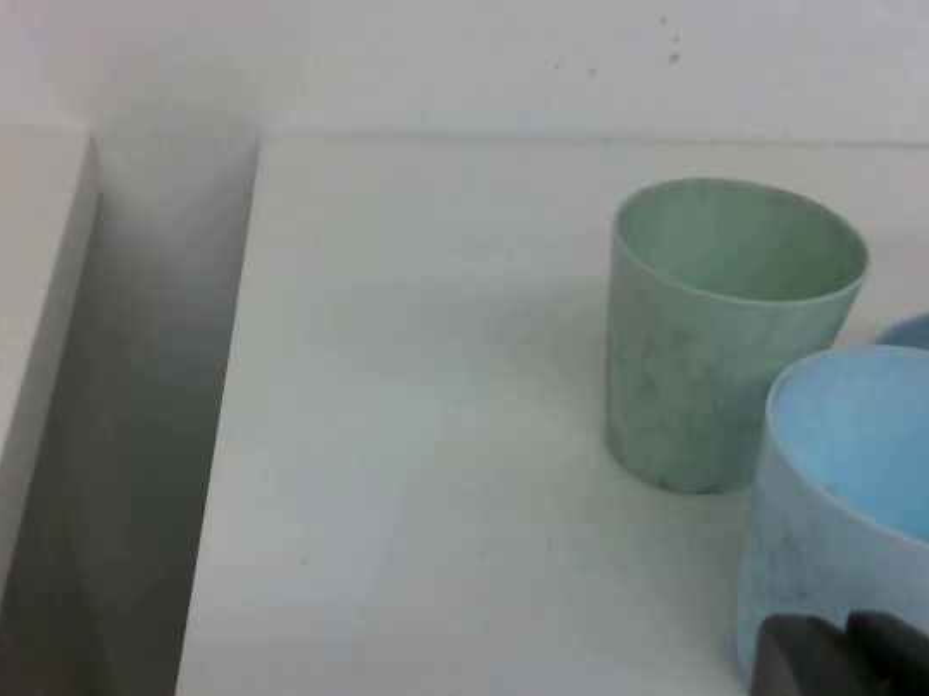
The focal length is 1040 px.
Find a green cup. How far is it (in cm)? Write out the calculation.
Location: (735, 274)
Opposite edges: (726, 490), (743, 184)
Apparent size = √((743 - 726)² + (490 - 184)²) = 306 px
True size ≈ 10.7 cm
Distance from the camera = focal length × true size / apparent size = 1040 × 10.7 / 306 = 36.4 cm
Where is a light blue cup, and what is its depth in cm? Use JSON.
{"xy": [869, 491], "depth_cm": 31.0}
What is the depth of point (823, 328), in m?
0.313
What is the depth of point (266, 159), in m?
0.585
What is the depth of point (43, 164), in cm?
57.4
